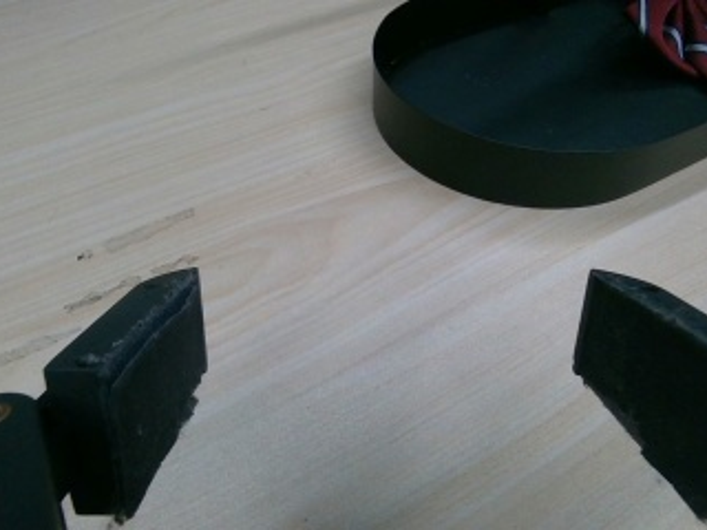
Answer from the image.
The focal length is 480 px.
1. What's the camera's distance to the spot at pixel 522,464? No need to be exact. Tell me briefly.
Around 144 millimetres.
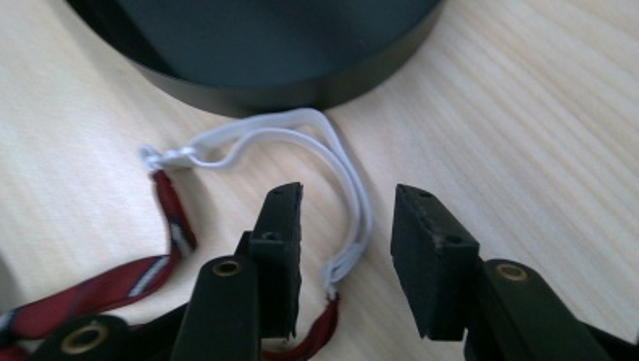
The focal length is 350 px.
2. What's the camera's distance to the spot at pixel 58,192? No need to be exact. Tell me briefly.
Around 133 millimetres.
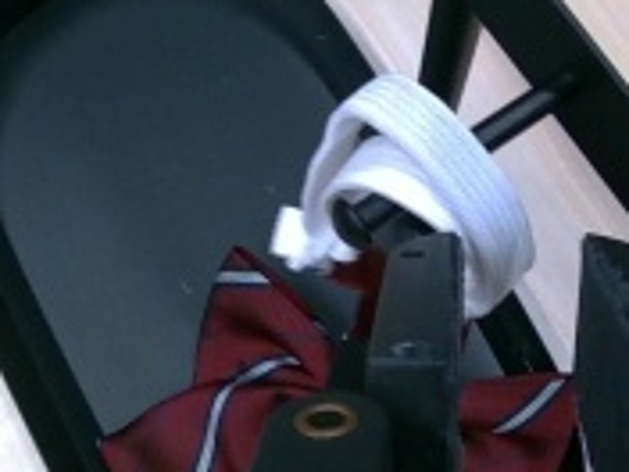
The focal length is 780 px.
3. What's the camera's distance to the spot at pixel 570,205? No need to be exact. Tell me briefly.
Around 302 millimetres.
